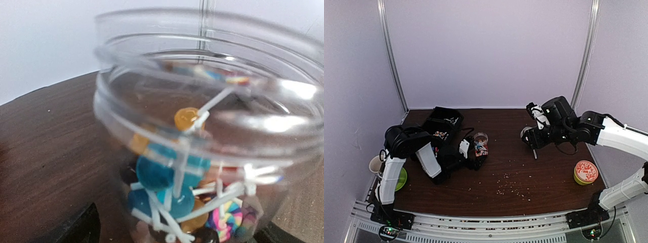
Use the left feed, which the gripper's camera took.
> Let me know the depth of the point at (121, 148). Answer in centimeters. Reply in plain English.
Seen from the camera, the point at (121, 148) lies at a depth of 17.4 cm.
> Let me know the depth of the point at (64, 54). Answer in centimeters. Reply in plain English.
Seen from the camera, the point at (64, 54) lies at a depth of 33.8 cm.
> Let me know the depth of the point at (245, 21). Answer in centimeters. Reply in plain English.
Seen from the camera, the point at (245, 21) lies at a depth of 53.5 cm.
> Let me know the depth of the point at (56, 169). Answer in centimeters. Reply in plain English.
Seen from the camera, the point at (56, 169) lies at a depth of 14.1 cm.
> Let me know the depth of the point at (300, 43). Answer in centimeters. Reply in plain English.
Seen from the camera, the point at (300, 43) lies at a depth of 42.1 cm.
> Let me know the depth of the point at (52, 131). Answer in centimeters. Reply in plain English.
Seen from the camera, the point at (52, 131) lies at a depth of 18.8 cm.
